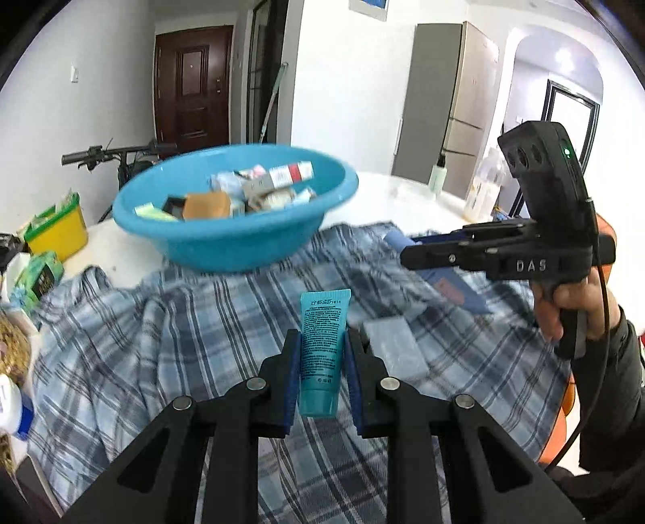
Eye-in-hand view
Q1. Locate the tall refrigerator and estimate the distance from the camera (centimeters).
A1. column 452, row 105, 124 cm

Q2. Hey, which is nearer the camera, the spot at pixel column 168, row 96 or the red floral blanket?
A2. No red floral blanket in view.

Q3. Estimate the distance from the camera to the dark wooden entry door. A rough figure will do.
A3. 259 cm.

